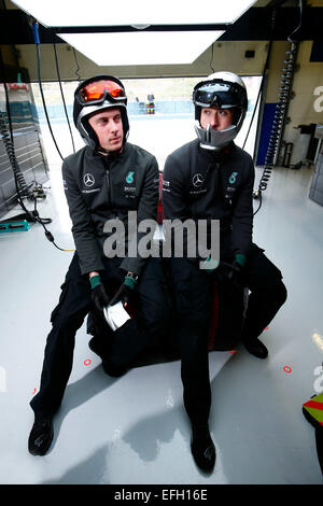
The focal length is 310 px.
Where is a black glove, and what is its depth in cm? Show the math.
Location: (98, 294)
Edges: (95, 276), (101, 311)
Span in pixels = sqrt((101 - 95)**2 + (311 - 276)**2) = 36 px
Actual span ~ 13.1 cm
Distance from the camera = focal length * actual span / span in pixels = 310 * 13.1 / 36 = 112.8 cm
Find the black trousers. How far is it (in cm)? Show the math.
Location: (200, 313)
Edges: (185, 408), (254, 244)
Span in pixels = sqrt((254 - 185)**2 + (408 - 244)**2) = 178 px
Actual span ~ 66.5 cm
Distance from the camera = focal length * actual span / span in pixels = 310 * 66.5 / 178 = 115.8 cm
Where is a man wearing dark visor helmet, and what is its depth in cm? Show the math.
Location: (224, 201)
Edges: (211, 469), (218, 72)
Span in pixels = sqrt((218 - 211)**2 + (469 - 72)**2) = 397 px
Actual span ~ 160.1 cm
Distance from the camera = focal length * actual span / span in pixels = 310 * 160.1 / 397 = 125.0 cm
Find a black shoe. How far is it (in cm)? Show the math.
Location: (202, 450)
Edges: (198, 431), (208, 472)
Span in pixels = sqrt((208 - 198)**2 + (472 - 431)**2) = 42 px
Actual span ~ 13.6 cm
Distance from the camera = focal length * actual span / span in pixels = 310 * 13.6 / 42 = 100.4 cm
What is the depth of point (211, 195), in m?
1.271
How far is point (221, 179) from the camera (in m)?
1.263
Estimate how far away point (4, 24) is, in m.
1.580
